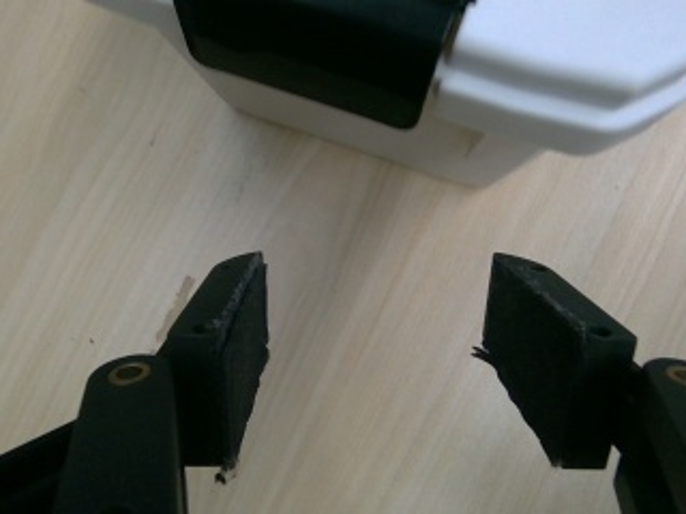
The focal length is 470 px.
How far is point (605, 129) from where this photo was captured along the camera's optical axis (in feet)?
0.35

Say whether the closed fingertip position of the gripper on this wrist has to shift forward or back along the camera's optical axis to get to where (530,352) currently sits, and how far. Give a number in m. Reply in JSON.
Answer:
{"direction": "back", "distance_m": 0.026}

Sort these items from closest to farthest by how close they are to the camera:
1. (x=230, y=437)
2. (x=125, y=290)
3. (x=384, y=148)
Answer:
(x=230, y=437) → (x=384, y=148) → (x=125, y=290)

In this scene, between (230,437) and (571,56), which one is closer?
(230,437)

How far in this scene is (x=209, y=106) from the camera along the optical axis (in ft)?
0.84

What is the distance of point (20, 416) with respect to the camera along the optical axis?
0.25 meters

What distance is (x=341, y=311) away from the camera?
24.4 centimetres

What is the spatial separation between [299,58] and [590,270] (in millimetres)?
189

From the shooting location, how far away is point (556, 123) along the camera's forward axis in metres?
0.11

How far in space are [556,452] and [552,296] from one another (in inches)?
1.04

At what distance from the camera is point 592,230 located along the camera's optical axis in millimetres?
237

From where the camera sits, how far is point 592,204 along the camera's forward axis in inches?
9.38

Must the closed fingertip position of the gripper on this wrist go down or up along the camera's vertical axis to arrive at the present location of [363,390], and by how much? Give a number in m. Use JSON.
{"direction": "down", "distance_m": 0.062}

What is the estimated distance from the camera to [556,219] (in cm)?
23.9

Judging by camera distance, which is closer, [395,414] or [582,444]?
[582,444]

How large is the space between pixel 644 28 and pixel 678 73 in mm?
13

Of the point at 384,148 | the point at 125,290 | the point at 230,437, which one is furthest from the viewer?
the point at 125,290

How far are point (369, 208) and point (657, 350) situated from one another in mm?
160

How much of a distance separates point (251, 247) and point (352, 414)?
102mm

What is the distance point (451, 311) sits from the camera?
240 mm

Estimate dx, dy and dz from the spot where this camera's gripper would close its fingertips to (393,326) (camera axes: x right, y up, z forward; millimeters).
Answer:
(18, -29, 128)

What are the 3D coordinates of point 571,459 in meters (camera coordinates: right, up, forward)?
(0.037, -0.033, 0.076)

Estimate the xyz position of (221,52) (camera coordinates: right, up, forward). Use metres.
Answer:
(-0.033, 0.056, 0.126)

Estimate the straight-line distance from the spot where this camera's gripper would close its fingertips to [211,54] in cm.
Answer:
8.0

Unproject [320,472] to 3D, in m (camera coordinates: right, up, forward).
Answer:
(-0.012, -0.112, 0.240)

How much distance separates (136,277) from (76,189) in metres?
0.06

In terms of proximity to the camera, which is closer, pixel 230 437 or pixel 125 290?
pixel 230 437
